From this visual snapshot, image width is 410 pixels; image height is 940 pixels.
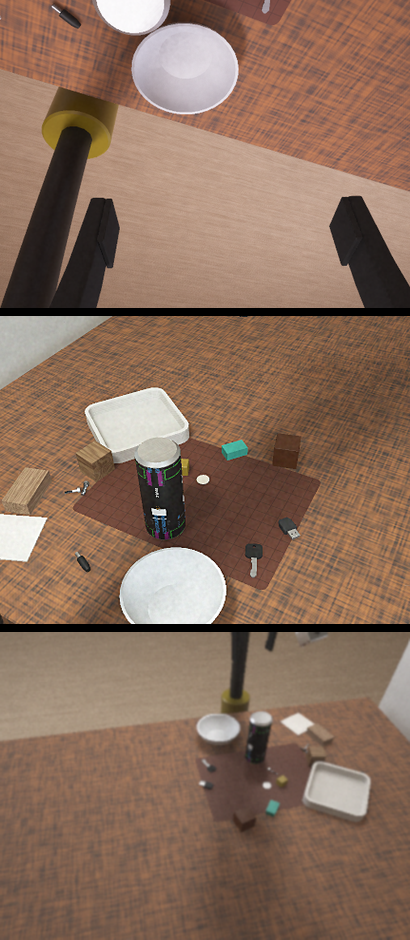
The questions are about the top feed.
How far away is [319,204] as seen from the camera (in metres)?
1.937

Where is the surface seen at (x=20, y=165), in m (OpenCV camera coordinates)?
(-0.836, 0.049, 1.653)

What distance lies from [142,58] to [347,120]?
0.293 metres

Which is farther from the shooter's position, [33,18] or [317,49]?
[317,49]

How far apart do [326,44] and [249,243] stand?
1.912m

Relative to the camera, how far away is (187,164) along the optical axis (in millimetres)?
1682

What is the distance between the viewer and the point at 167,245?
219.6 cm

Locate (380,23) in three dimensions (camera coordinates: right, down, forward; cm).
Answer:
(19.5, -14.4, 40.4)

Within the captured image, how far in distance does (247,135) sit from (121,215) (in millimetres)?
1564

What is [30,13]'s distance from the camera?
38.2 cm

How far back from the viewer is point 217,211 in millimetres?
1958

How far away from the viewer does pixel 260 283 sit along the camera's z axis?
260.7 cm

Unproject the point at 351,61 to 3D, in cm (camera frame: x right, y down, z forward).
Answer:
(17.6, -11.1, 43.7)

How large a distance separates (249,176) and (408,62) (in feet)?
4.382

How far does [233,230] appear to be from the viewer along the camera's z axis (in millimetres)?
2101

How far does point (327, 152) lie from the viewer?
0.552 meters

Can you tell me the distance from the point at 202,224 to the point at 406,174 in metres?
1.538

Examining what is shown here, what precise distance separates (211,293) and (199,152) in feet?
4.897

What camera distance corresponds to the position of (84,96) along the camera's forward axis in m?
0.480
